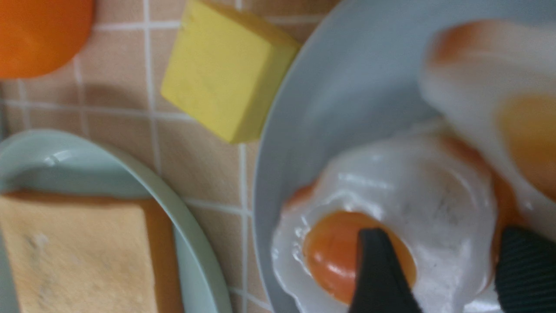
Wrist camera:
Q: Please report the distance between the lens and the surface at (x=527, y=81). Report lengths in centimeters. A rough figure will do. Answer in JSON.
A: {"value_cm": 10}
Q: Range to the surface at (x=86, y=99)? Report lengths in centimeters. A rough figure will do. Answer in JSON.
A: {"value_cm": 19}
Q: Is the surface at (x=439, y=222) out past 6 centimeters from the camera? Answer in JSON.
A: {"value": true}
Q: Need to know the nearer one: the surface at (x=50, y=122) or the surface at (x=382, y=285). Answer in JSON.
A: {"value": "surface at (x=382, y=285)"}
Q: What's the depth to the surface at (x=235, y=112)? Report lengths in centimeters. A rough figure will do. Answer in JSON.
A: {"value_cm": 12}
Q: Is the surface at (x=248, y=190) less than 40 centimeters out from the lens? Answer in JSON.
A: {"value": true}
